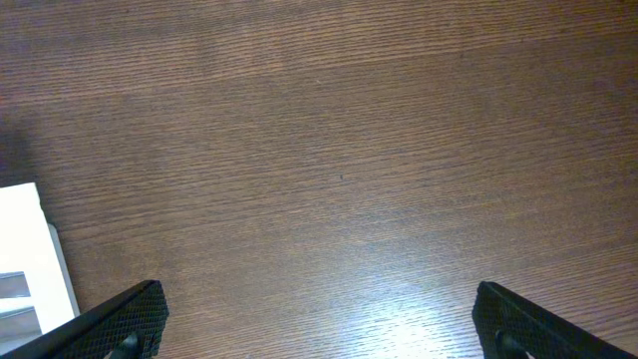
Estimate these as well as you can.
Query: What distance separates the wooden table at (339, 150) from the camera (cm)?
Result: 25.2 centimeters.
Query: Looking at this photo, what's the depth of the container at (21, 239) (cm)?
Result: 17.9 centimeters.
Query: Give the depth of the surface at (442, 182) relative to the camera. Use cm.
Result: 26.4 centimeters.
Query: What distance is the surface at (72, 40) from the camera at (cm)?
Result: 22.4 centimeters.
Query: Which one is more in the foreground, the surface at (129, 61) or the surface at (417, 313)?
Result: The surface at (129, 61).
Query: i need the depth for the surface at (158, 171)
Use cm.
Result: 23.4 centimeters.
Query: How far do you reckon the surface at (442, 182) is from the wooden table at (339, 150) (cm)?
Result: 9.0 centimeters.
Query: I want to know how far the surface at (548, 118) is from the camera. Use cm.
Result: 27.5 centimeters.
